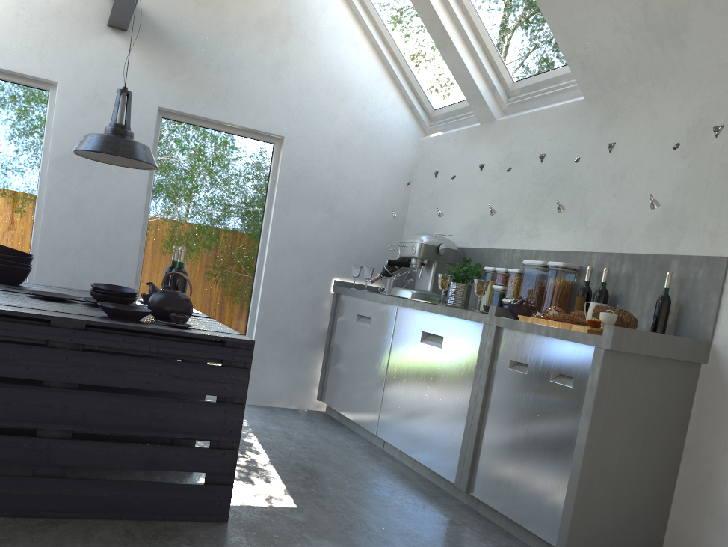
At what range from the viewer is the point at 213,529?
2574 millimetres

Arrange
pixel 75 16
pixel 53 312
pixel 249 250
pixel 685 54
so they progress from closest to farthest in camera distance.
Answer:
pixel 53 312
pixel 685 54
pixel 75 16
pixel 249 250

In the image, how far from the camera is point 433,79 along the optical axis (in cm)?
531

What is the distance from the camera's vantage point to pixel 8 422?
2272 mm

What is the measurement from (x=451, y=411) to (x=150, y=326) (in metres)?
1.88

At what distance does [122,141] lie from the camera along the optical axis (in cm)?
312

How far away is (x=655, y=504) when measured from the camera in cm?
305

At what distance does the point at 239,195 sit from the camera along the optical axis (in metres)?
5.07

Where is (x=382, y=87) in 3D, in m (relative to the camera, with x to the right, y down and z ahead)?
(0.15, -1.49, 5.48)

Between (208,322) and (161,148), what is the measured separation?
2115mm

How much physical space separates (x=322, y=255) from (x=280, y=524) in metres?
2.84

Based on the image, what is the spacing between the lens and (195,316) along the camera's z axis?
333 centimetres

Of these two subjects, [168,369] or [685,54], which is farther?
[685,54]

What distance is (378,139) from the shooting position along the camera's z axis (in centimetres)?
549

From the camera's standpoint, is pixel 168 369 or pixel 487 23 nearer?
pixel 168 369

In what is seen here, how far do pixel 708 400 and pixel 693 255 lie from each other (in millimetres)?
666

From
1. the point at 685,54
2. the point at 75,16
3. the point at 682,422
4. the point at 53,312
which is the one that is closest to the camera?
the point at 53,312

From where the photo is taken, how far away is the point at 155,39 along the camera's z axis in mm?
4662

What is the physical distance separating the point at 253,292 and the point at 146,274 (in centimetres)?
84

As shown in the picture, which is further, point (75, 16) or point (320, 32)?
point (320, 32)

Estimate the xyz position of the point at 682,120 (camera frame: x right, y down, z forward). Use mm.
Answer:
(1524, -726, 3447)

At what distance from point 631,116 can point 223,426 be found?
2.68 m

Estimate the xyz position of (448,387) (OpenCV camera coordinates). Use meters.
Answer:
(0.47, 0.66, 3.81)
